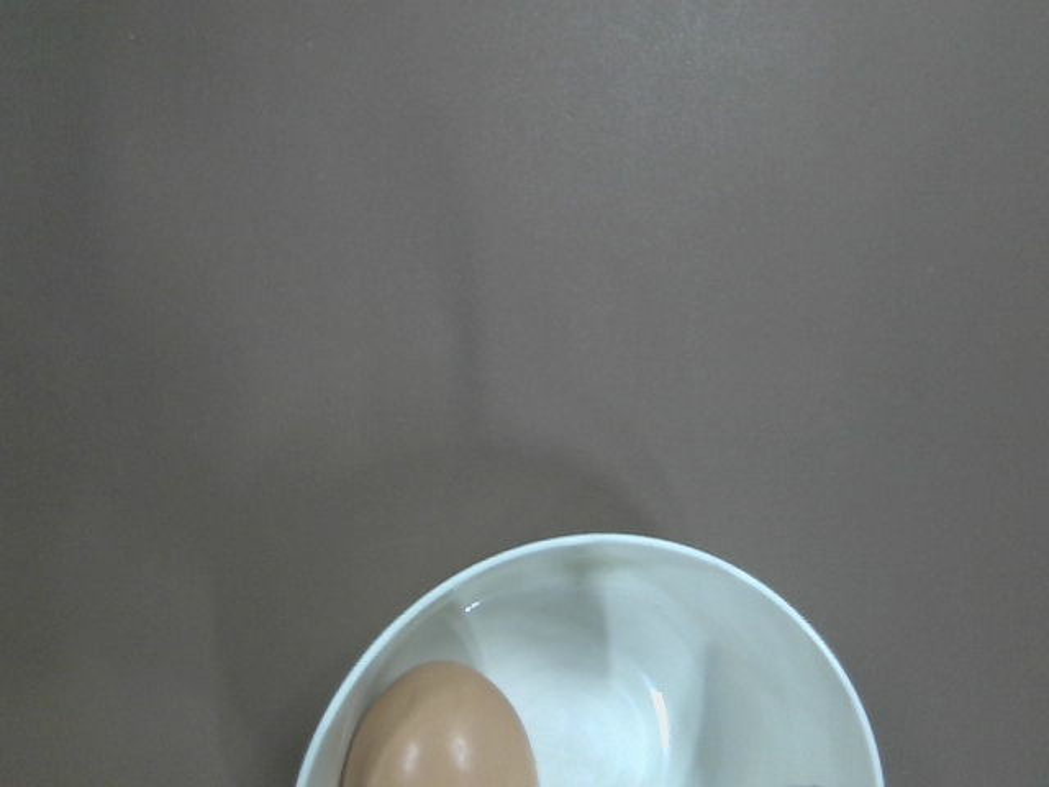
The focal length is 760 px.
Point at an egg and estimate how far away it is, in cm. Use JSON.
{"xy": [438, 730], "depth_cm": 15.6}
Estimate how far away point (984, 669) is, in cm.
21.6
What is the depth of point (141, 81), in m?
0.187
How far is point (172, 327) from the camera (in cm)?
18.5
